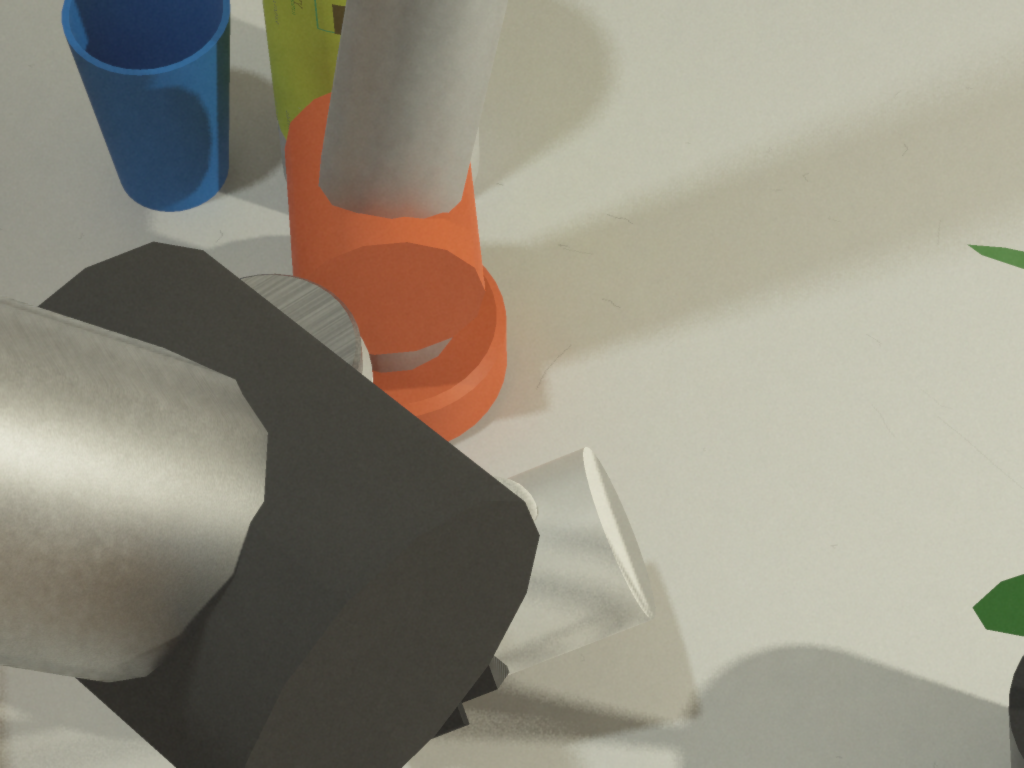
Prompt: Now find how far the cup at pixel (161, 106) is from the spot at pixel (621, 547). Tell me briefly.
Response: They're about 0.289 m apart.

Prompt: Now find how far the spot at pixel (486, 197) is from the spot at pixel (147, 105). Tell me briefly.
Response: They're about 0.163 m apart.

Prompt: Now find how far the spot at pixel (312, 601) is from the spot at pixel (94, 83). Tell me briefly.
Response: They're about 0.522 m apart.

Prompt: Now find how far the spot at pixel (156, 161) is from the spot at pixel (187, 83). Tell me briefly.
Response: They're about 0.055 m apart.

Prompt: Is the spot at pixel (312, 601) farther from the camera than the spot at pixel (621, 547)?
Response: no

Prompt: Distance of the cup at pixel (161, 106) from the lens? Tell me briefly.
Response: Looks like 1.112 m.

